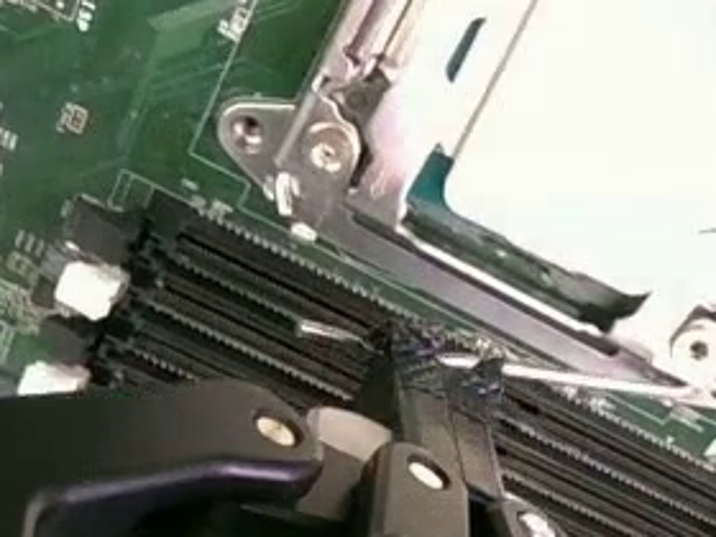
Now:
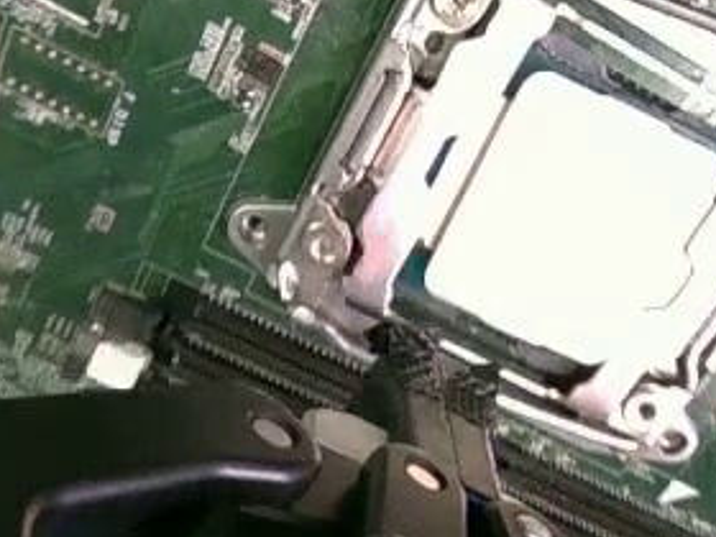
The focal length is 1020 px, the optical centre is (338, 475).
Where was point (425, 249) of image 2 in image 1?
[445, 156]
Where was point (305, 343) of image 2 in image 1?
[307, 266]
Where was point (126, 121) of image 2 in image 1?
[97, 2]
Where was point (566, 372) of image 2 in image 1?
[606, 303]
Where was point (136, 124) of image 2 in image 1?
[109, 4]
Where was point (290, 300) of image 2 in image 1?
[289, 216]
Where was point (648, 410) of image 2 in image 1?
[699, 349]
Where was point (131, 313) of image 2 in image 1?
[105, 228]
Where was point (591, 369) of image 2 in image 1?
[636, 300]
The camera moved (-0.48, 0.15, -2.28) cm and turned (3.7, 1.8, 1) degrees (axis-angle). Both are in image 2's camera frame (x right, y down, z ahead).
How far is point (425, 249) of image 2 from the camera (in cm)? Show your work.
Match in image 1: (445, 156)
Lens distortion: small
With the camera's turn undone = (445, 156) rotated by (-3.7, -1.8, -1) degrees = (406, 226)
Parallax in y = 226 - 249 = -23 px
Pixels from centre = 226 - 475 = -249 px
Depth = (focal length * move down - pixels from centre * move ahead) / parallax = (1020 * 0.15 - (-249) * (-2.28)) / (-23) = (153 - 567.72) / (-23) = -414.72 / (-23) = 18.0 cm
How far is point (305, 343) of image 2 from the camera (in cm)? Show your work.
Match in image 1: (307, 266)
Lens distortion: small
With the camera's turn undone = (307, 266) rotated by (-3.7, -1.8, -1) degrees = (272, 334)
Parallax in x = 272 - 305 = -33 px
Pixels from centre = 272 - 338 = -66 px
Depth = (focal length * move right - pixels from centre * move ahead) / parallax = (1020 * (-0.48) - (-66) * (-2.28)) / (-33) = (-489.6 - 150.48) / (-33) = -640.08 / (-33) = 19.4 cm
